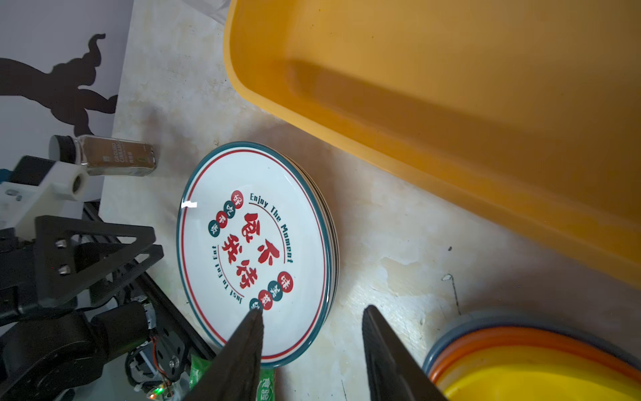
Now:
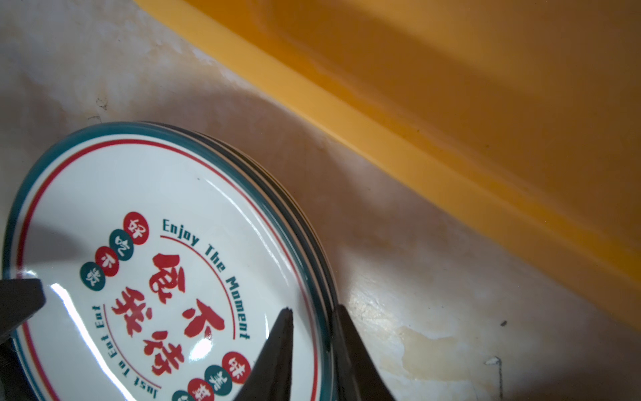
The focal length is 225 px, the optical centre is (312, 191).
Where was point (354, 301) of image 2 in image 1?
[353, 242]
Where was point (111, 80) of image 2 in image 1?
[221, 129]
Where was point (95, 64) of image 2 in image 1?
[213, 123]
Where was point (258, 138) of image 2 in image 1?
[294, 149]
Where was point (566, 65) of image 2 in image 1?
[453, 82]
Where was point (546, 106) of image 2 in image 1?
[446, 106]
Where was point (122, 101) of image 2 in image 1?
[226, 140]
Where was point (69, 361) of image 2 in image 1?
[198, 281]
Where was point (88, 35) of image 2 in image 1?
[211, 109]
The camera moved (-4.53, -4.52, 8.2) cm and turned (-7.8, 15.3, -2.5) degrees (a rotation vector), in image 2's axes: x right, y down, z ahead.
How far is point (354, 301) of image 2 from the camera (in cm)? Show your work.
Same point in image 1: (353, 242)
Lens distortion: small
Without the rotation = (353, 242) rotated by (7.8, -15.3, 2.5) degrees = (291, 210)
Parallax in y = 210 - 301 = -91 px
Pixels from centre = 210 - 191 = 19 px
Depth = (focal length * move down - pixels from centre * move ahead) / parallax = (225 * (-4.52) - 19 * 8.2) / (-91) = (-1017 - 155.8) / (-91) = -1172.8 / (-91) = 12.9 cm
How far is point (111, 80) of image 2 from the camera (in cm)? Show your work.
Same point in image 1: (221, 129)
Lens distortion: small, but non-square pixels can throw off triangulation
Depth ~ 15.4 cm
